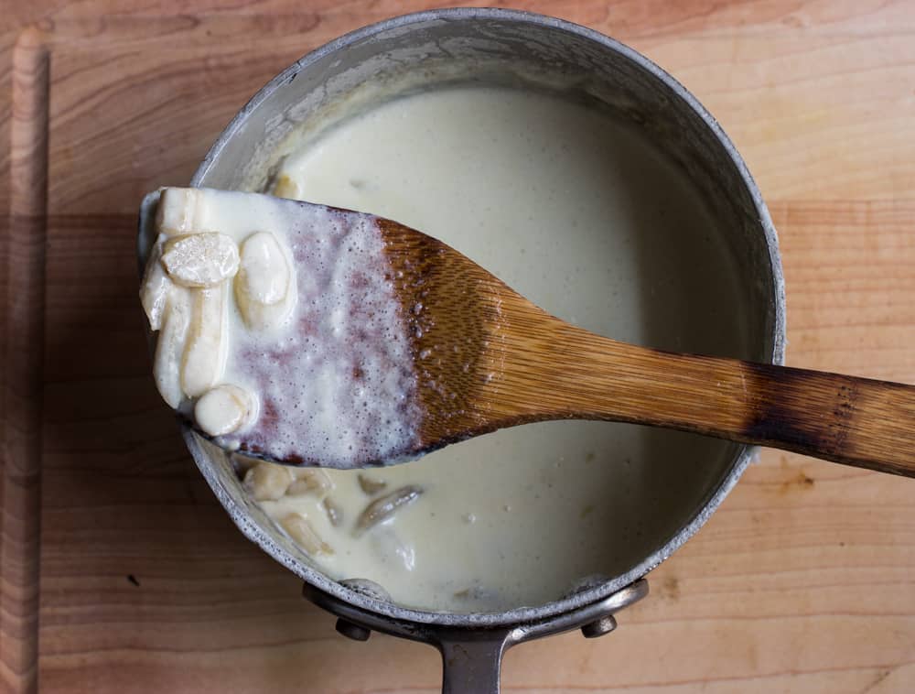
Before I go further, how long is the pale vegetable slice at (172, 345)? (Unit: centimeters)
2.9

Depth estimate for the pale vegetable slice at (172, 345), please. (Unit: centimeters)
34.5

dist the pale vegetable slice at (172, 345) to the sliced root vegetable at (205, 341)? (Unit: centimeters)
0.8

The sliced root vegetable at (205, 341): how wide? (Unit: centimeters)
1.0

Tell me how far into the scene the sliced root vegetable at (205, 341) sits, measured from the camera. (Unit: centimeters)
34.6

